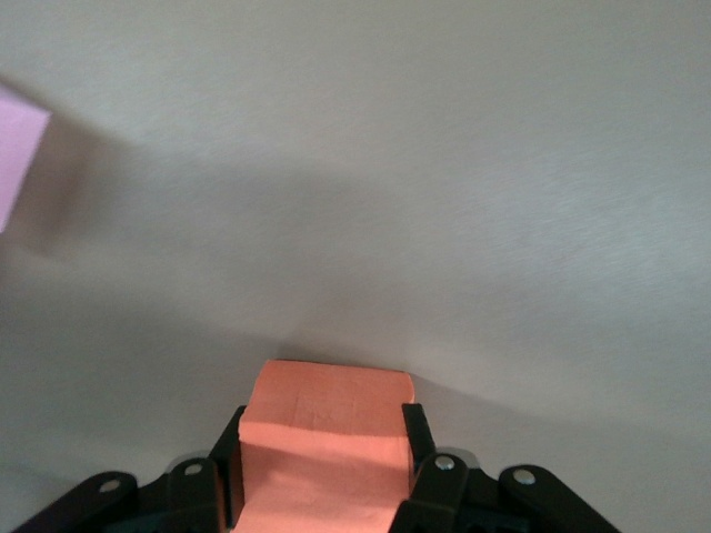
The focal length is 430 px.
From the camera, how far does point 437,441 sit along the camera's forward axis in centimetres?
18.8

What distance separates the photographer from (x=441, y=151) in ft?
0.569

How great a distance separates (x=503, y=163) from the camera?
0.172 meters

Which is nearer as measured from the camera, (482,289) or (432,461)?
(432,461)

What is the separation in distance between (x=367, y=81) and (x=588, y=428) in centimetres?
17.2

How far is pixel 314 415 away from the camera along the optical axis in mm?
143

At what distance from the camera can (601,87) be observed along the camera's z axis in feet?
0.546

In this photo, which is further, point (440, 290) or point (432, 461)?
point (440, 290)

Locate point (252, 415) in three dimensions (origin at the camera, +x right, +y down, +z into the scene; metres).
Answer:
(-0.034, 0.048, 0.138)

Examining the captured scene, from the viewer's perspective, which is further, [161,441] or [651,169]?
[161,441]

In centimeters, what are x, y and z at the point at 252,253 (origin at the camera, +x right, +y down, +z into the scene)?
(-4.5, -0.6, 18.4)

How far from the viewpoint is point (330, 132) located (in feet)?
0.576

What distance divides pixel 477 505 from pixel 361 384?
7.1 cm

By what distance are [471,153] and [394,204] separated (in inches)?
1.45

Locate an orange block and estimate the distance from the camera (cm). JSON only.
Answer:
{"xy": [323, 433], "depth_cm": 13.5}

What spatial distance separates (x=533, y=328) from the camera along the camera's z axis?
0.588 feet

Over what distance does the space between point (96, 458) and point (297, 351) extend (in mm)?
112

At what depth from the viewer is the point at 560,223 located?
173 millimetres
